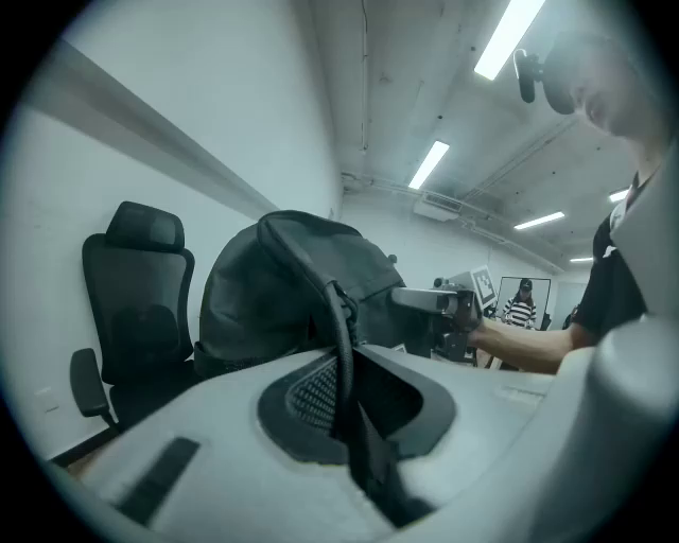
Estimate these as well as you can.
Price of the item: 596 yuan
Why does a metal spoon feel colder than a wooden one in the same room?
Metal conducts heat away from your hand faster than wood does.

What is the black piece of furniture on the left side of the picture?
An office chair

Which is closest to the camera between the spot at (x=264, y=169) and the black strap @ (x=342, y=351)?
The black strap @ (x=342, y=351)

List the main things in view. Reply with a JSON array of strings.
["black backpack", "office chair", "ceiling lights", "person in a dark short-sleeved top", "person in a striped top", "white wall"]

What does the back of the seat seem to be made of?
Black mesh

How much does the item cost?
596 yuan

